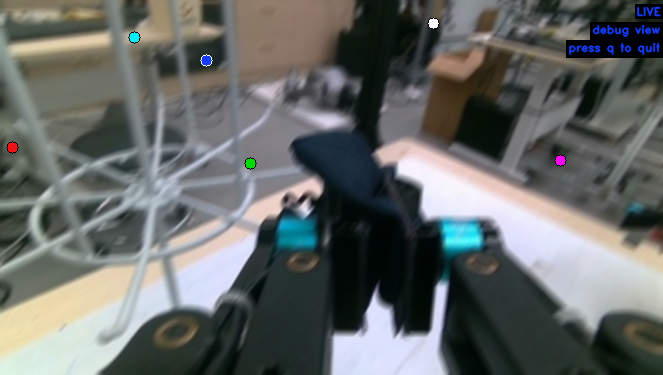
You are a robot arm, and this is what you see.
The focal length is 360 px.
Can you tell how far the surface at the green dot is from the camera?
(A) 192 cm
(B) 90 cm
(A) 192 cm
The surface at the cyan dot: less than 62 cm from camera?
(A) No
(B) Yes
(A) No
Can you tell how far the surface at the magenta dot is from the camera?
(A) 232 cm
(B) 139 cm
(A) 232 cm
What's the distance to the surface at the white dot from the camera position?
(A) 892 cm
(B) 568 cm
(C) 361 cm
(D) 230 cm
(C) 361 cm
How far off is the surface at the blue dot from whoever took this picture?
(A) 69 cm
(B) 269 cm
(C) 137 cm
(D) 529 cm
(B) 269 cm
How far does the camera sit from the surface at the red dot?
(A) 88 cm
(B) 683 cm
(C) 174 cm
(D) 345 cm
(C) 174 cm
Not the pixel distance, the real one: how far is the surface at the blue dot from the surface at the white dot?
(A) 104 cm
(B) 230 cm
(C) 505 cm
(B) 230 cm
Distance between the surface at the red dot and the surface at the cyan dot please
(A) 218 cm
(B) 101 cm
(B) 101 cm
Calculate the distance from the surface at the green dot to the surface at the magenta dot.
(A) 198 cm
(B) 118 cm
(A) 198 cm
